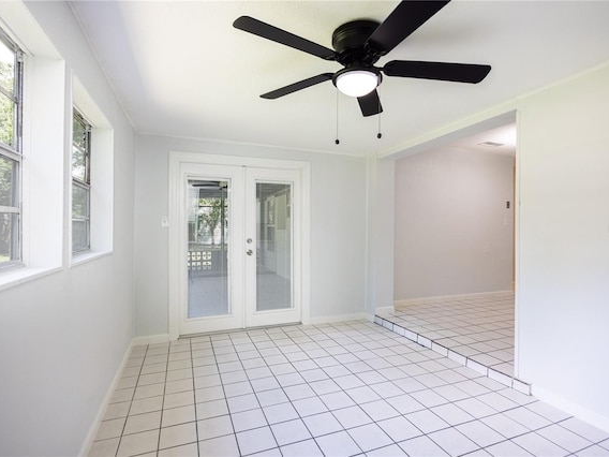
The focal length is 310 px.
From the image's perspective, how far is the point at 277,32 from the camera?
132 cm

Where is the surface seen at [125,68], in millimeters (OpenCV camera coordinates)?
(-1154, -1038, 2031)

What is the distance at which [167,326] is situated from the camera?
352 cm

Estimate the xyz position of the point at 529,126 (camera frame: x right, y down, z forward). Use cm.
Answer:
(171, -78, 241)

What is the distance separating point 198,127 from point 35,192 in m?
2.09

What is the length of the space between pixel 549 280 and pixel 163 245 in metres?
3.57

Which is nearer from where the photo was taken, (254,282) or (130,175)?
(130,175)

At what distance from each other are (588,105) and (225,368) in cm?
338

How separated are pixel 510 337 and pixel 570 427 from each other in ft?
5.10

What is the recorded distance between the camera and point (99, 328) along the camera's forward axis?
2.00m

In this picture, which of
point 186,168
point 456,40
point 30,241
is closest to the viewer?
point 30,241

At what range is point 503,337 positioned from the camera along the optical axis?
3466 mm

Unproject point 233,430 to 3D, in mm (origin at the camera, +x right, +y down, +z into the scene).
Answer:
(-444, 1258, 1959)

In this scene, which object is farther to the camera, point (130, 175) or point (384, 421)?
point (130, 175)

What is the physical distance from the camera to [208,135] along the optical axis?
3533 mm

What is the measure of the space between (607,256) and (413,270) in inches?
114

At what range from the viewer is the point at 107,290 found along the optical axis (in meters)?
2.24

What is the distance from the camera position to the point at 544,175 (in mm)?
2320

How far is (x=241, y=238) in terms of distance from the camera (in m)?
3.87

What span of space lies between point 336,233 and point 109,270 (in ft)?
8.94

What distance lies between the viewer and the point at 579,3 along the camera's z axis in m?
1.46

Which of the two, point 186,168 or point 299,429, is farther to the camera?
point 186,168

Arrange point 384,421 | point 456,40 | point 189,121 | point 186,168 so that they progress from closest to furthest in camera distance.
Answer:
1. point 456,40
2. point 384,421
3. point 189,121
4. point 186,168
